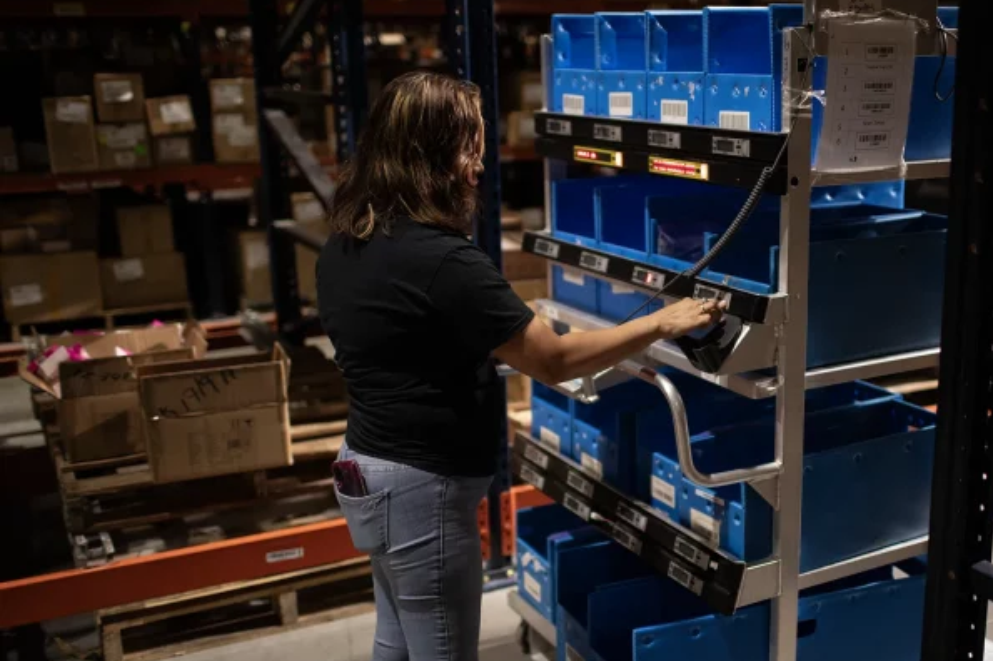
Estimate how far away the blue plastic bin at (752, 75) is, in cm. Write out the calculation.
Endpoints: (752, 7), (752, 130)
Real span ≈ 28.2 cm
Span in the image = 130 - 7 = 123 px
Focal length ≈ 1150 px
Distance = focal length · real span / span in the image = 1150 · 28.2 / 123 = 263.7 cm
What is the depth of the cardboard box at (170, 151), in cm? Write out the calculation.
Endpoints: (152, 149), (193, 149)
Real span ≈ 24.2 cm
Span in the image = 193 - 152 = 41 px
Distance = focal length · real span / span in the image = 1150 · 24.2 / 41 = 678.8 cm
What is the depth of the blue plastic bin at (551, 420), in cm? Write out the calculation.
Endpoints: (533, 383), (570, 456)
Real span ≈ 25.2 cm
Span in the image = √((570 - 533)² + (456 - 383)²) = 82 px
Distance = focal length · real span / span in the image = 1150 · 25.2 / 82 = 353.4 cm
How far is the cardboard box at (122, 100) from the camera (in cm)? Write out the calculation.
Endpoints: (94, 97), (144, 97)
Real span ≈ 28.4 cm
Span in the image = 144 - 94 = 50 px
Distance = focal length · real span / span in the image = 1150 · 28.4 / 50 = 653.2 cm
